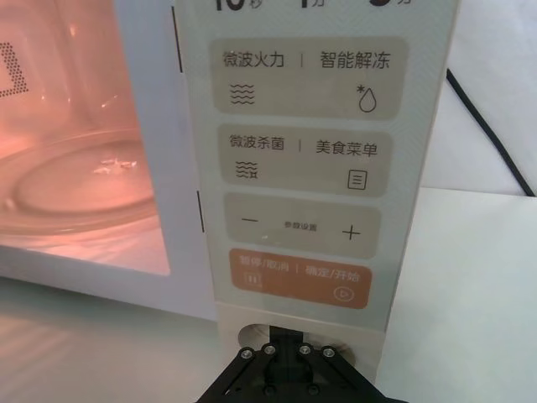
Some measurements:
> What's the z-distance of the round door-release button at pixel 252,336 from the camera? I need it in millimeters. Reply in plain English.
Along the camera's viewing axis, the round door-release button at pixel 252,336 is 174mm out.
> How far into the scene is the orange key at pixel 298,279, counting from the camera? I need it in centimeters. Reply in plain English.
The depth of the orange key at pixel 298,279 is 13.8cm.
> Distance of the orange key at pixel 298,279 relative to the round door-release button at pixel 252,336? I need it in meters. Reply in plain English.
A straight line from the round door-release button at pixel 252,336 to the orange key at pixel 298,279 would be 0.056m long.
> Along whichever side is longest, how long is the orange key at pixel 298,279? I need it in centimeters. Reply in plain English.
In the real world, the longest dimension of the orange key at pixel 298,279 is about 5.9cm.
